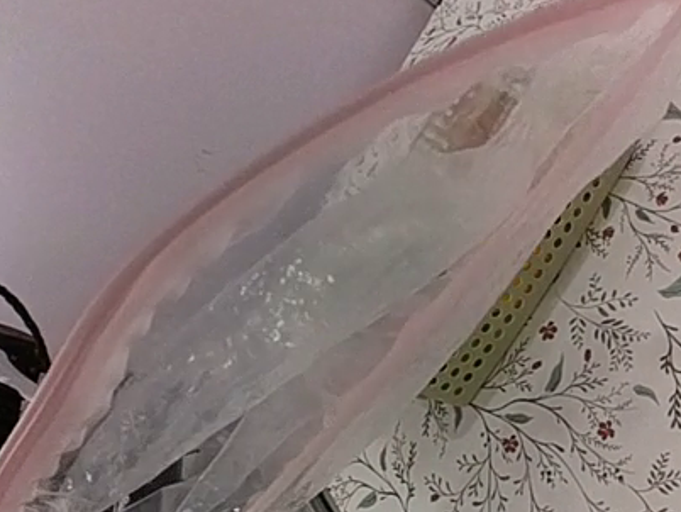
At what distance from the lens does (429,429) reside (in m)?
0.51

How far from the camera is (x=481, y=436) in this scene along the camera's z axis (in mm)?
455

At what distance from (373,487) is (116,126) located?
0.65 meters

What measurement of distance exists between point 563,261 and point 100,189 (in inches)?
27.76

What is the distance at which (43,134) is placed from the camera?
807 mm

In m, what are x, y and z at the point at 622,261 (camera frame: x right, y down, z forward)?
(0.215, 0.003, 0.405)

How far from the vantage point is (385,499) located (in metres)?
0.52

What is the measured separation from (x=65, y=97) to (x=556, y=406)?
798mm

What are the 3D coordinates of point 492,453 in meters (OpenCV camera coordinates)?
(0.121, 0.159, 0.436)

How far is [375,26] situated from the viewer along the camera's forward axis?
3.141 ft

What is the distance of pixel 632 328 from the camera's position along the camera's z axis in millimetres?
374

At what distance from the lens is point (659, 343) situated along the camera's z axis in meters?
0.35

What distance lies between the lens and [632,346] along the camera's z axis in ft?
1.21

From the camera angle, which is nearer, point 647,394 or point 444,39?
point 647,394

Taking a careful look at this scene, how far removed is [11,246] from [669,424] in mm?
905

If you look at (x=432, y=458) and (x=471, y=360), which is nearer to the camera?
(x=471, y=360)

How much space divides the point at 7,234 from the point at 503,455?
79.2 cm

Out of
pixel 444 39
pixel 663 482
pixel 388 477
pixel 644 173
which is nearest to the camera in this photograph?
pixel 663 482

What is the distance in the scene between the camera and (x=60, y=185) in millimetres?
836

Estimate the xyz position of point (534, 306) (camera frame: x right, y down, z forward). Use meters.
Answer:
(0.161, 0.041, 0.461)

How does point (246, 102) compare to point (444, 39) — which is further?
point (246, 102)

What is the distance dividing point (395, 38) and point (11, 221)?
714 millimetres

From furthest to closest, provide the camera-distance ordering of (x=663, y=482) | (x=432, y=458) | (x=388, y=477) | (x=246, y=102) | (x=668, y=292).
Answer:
(x=246, y=102), (x=388, y=477), (x=432, y=458), (x=668, y=292), (x=663, y=482)
